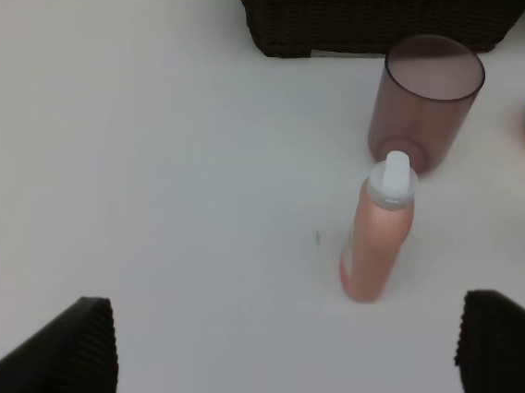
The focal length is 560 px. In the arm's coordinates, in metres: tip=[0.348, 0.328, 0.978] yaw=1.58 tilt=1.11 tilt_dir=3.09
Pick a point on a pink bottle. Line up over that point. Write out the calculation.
Pink bottle: at (378, 237)
Going straight down, the gripper lands: below the image
Gap right in the image: about 0.080 m
Gap up in the image: about 0.129 m
Image right, in the arm's axes = (cos(yaw), sin(yaw)) = (cos(1.58), sin(1.58)) = (-0.009, 1.000)
Image up, in the arm's axes = (-sin(yaw), cos(yaw)) = (-1.000, -0.009)
Move = gap right * image right + gap up * image up = 0.080 * (-0.009, 1.000) + 0.129 * (-1.000, -0.009) = (-0.130, 0.079) m
Goal = tip + move = (0.348, 0.328) + (-0.130, 0.079) = (0.218, 0.407) m
Distance to move = sqrt((-0.130)^2 + 0.079^2) = 0.152 m
Lined up before the move (within 0.02 m)? 0.152 >= 0.02, so no
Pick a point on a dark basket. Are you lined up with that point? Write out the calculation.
Dark basket: at (378, 5)
Going straight down, the gripper lands: below the image
Gap right in the image: about 0.108 m
Gap up in the image: about 0.360 m
Image right, in the arm's axes = (cos(yaw), sin(yaw)) = (cos(1.58), sin(1.58)) = (-0.009, 1.000)
Image up, in the arm's axes = (-sin(yaw), cos(yaw)) = (-1.000, -0.009)
Move = gap right * image right + gap up * image up = 0.108 * (-0.009, 1.000) + 0.360 * (-1.000, -0.009) = (-0.361, 0.105) m
Goal = tip + move = (0.348, 0.328) + (-0.361, 0.105) = (-0.013, 0.433) m
Distance to move = sqrt((-0.361)^2 + 0.105^2) = 0.376 m
Lined up (within 0.02 m)? 0.376 >= 0.02, so no
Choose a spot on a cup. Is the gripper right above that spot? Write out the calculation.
Cup: at (429, 98)
Going straight down, the gripper lands: below the image
Gap right in the image: about 0.120 m
Gap up in the image: about 0.225 m
Image right, in the arm's axes = (cos(yaw), sin(yaw)) = (cos(1.58), sin(1.58)) = (-0.009, 1.000)
Image up, in the arm's axes = (-sin(yaw), cos(yaw)) = (-1.000, -0.009)
Move = gap right * image right + gap up * image up = 0.120 * (-0.009, 1.000) + 0.225 * (-1.000, -0.009) = (-0.226, 0.118) m
Goal = tip + move = (0.348, 0.328) + (-0.226, 0.118) = (0.122, 0.446) m
Distance to move = sqrt((-0.226)^2 + 0.118^2) = 0.255 m
Lined up (within 0.02 m)? 0.255 >= 0.02, so no
